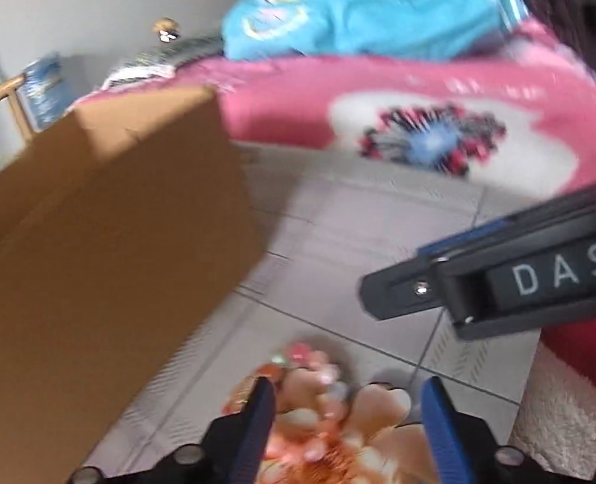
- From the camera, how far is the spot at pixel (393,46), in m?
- The depth is 0.520 m.
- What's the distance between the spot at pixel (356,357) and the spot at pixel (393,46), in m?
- 0.536 m or so.
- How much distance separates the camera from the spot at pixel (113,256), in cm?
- Close to 14.1 cm.
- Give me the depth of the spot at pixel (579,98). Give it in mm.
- That's 353 mm.
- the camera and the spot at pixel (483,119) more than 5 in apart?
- Yes
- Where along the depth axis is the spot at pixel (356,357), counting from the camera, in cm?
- Looks like 16.8 cm.
